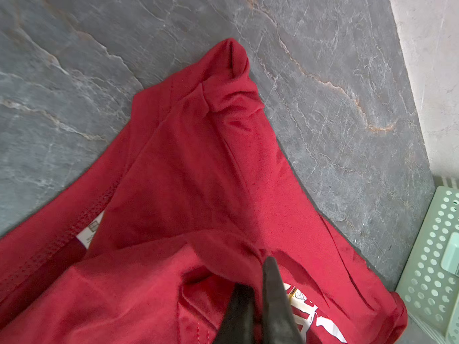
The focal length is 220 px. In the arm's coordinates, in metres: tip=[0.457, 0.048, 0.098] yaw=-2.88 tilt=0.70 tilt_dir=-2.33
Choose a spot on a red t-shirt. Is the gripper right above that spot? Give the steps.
Red t-shirt: pixel (193, 187)
Where the gripper would land: (196, 216)
Offset right in the picture ≈ 0.000 m
Offset up in the picture ≈ 0.018 m
Picture right, in the arm's axes = (cos(yaw), sin(yaw)) = (cos(-2.88), sin(-2.88)) = (-0.966, -0.259)
Picture up, in the arm's axes = (-sin(yaw), cos(yaw)) = (0.259, -0.966)
Move = offset right × picture right + offset up × picture up = 0.000 × (-0.966, -0.259) + 0.018 × (0.259, -0.966) = (0.005, -0.017) m
Target = tip + move = (0.457, 0.048) + (0.005, -0.017) = (0.462, 0.031) m
Length of the move = √(0.005² + (-0.017)²) = 0.018 m
Lined up (within 0.02 m)? 0.018 < 0.02, so yes
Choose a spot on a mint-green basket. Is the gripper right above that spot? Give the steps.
Mint-green basket: pixel (444, 282)
Where the gripper would land: (196, 216)
Offset right in the picture ≈ 0.402 m
Offset up in the picture ≈ -0.196 m
Picture right, in the arm's axes = (cos(yaw), sin(yaw)) = (cos(-2.88), sin(-2.88)) = (-0.966, -0.259)
Picture up, in the arm's axes = (-sin(yaw), cos(yaw)) = (0.259, -0.966)
Move = offset right × picture right + offset up × picture up = 0.402 × (-0.966, -0.259) + (-0.196) × (0.259, -0.966) = (-0.439, 0.085) m
Target = tip + move = (0.457, 0.048) + (-0.439, 0.085) = (0.018, 0.133) m
Length of the move = √((-0.439)² + 0.085²) = 0.447 m
Lined up (within 0.02 m)? 0.447 ≥ 0.02, so no
